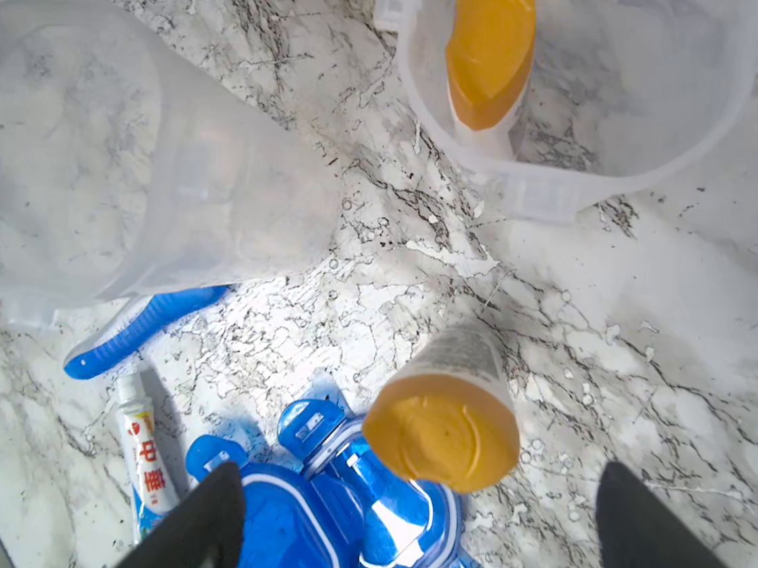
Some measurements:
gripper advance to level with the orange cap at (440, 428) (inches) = 0.8
